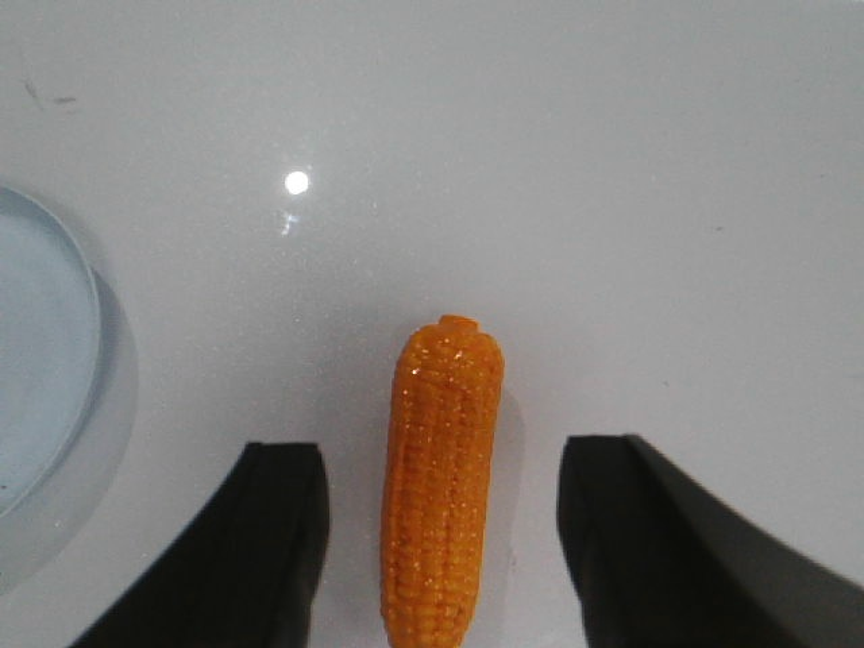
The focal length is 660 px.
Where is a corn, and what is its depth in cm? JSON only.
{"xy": [440, 473], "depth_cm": 25.4}
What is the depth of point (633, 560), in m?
0.087
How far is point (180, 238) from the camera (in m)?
0.328
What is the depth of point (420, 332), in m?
0.274
